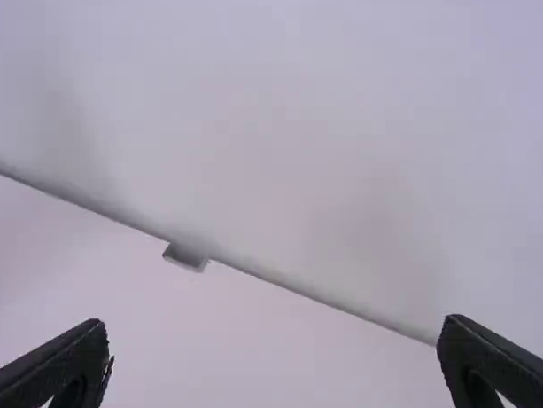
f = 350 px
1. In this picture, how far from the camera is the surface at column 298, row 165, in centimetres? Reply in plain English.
That's 41.2 cm.
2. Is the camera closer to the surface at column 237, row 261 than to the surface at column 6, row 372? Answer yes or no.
no
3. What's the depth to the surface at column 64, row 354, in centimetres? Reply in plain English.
Looks like 7.6 cm.
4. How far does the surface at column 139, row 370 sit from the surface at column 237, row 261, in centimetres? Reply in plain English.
Roughly 20.7 cm in a straight line.
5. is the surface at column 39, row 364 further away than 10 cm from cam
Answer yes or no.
no
